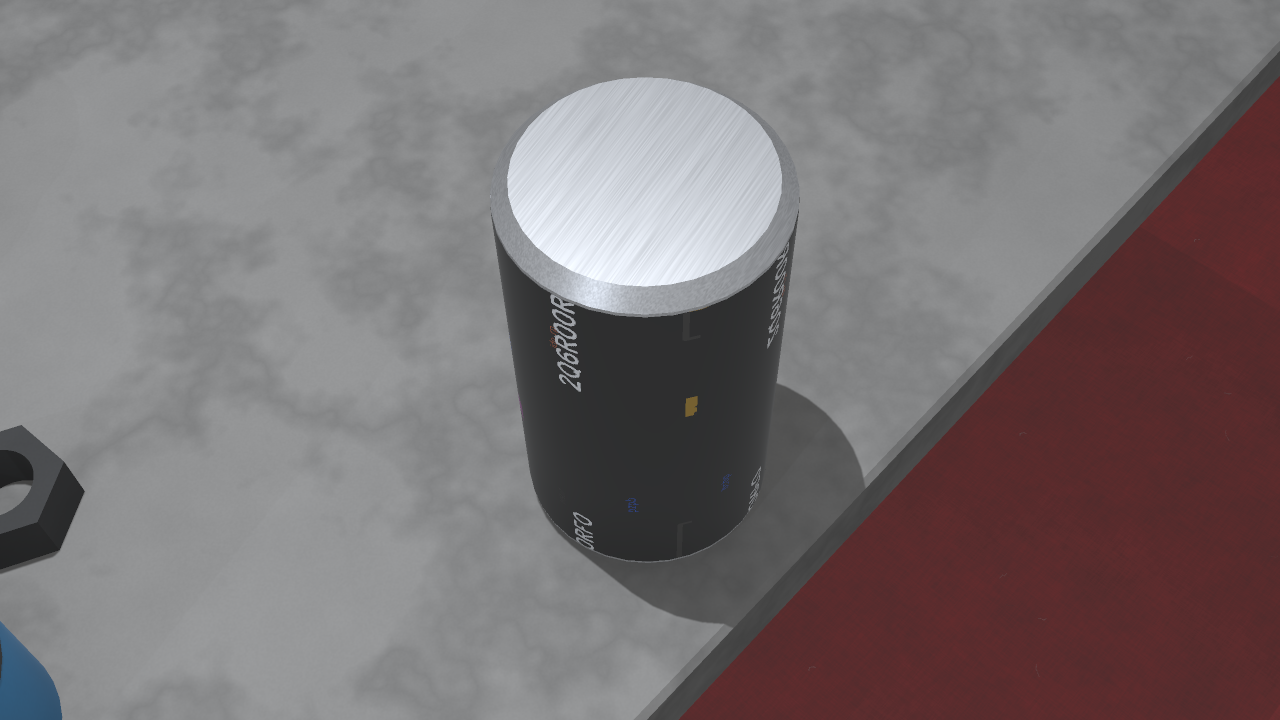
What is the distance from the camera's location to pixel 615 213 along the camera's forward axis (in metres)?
0.293

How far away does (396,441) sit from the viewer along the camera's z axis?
40.4 cm

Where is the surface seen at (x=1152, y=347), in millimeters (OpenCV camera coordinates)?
(524, -13, 1446)

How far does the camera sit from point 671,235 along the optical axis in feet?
0.949

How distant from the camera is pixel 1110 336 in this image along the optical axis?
1.454 meters

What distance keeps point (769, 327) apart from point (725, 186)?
0.115ft

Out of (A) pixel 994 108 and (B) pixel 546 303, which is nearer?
(B) pixel 546 303

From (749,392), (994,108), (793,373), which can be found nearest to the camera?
(749,392)

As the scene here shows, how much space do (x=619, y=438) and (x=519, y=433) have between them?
0.283ft

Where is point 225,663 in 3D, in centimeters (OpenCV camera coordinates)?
(-10.8, 7.9, 36.8)

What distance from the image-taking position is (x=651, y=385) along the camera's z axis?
0.305 metres

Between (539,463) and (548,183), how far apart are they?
0.302 ft

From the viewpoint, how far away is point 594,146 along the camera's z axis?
0.303 metres

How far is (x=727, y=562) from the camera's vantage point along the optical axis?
38.2 centimetres

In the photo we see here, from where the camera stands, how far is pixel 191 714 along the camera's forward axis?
360 mm

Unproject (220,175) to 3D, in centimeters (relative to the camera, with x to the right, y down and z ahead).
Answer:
(-13.7, -6.0, 46.1)

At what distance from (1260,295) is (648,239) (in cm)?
135.8

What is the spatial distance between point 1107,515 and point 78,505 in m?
1.125

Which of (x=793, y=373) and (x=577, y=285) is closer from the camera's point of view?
(x=577, y=285)

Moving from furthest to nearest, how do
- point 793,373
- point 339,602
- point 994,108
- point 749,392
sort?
point 994,108 > point 793,373 > point 339,602 > point 749,392

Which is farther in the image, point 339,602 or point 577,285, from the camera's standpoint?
point 339,602

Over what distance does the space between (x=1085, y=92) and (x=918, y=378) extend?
0.134m

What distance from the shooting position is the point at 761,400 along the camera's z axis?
1.109ft
